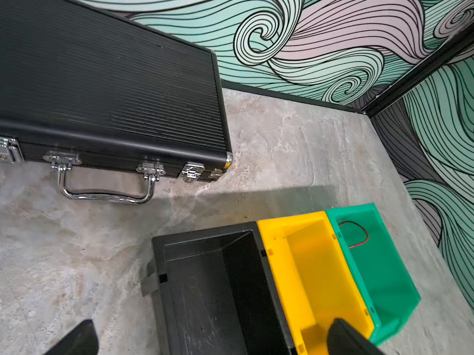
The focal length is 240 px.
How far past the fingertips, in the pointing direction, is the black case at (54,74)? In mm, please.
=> Around 220mm to go.
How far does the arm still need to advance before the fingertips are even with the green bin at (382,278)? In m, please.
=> About 0.214m along the axis.
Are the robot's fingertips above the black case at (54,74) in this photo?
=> Nope.
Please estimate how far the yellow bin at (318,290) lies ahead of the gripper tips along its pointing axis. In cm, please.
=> 18.0cm forward.
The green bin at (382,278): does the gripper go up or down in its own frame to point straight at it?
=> It's down in the gripper's frame.
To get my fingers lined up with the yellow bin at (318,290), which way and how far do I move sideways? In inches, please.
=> Close to 6.0in right.
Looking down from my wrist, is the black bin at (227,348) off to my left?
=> nope
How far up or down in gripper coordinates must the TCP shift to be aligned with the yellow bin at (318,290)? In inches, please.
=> Go 7.0in down.
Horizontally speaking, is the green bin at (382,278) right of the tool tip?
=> yep
